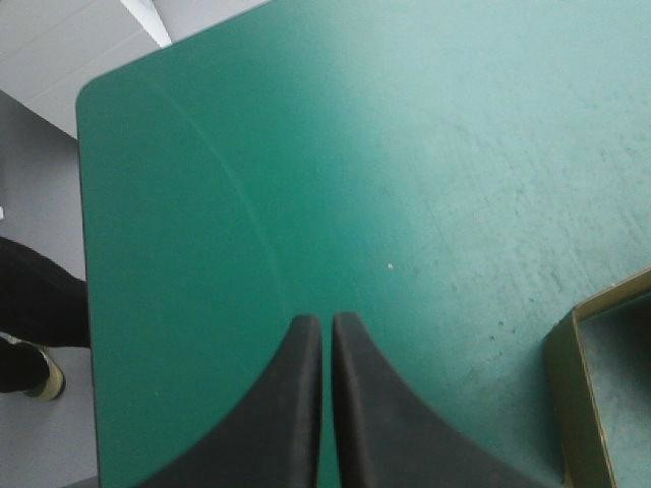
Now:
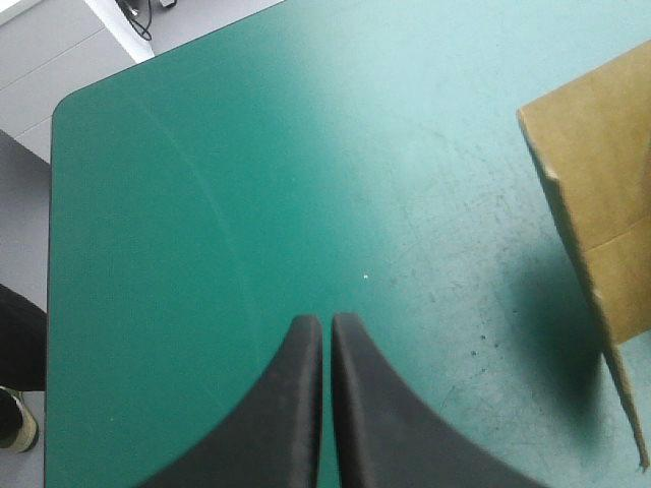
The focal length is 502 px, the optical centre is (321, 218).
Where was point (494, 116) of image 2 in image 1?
[514, 110]
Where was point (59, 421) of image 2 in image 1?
[106, 398]
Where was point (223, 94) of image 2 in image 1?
[246, 83]
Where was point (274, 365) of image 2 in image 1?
on the gripper
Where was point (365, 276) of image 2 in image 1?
[390, 265]
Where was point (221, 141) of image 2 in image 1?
[246, 132]
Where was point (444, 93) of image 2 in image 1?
[464, 86]
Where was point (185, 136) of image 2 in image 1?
[210, 126]
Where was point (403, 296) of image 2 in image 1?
[426, 285]
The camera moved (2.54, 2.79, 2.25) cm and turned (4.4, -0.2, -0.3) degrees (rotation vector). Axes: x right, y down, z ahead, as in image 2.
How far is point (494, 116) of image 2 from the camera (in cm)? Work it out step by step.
In image 1: (514, 110)
Lens distortion: small
Corrected for the turn = (514, 110) rotated by (-4.4, 0.2, 0.3) degrees = (514, 151)
Parallax in y = 151 - 116 = 35 px
Pixels from centre = 151 - 218 = -67 px
Depth = (focal length · move down - pixels from centre · move ahead) / parallax = (502 · 2.79 - (-67) · 2.25) / 35 = (1400.58 - (-150.75)) / 35 = 1551.33 / 35 = 44.3 cm
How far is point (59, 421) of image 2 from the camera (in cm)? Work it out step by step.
In image 1: (106, 398)
Lens distortion: small
Corrected for the turn = (106, 398) rotated by (-4.4, 0.2, 0.3) degrees = (100, 441)
Parallax in x = 100 - 59 = 41 px
Pixels from centre = 100 - 321 = -221 px
Depth = (focal length · move right - pixels from centre · move ahead) / parallax = (502 · 2.54 - (-221) · 2.25) / 41 = (1275.08 - (-497.25)) / 41 = 1772.33 / 41 = 43.2 cm
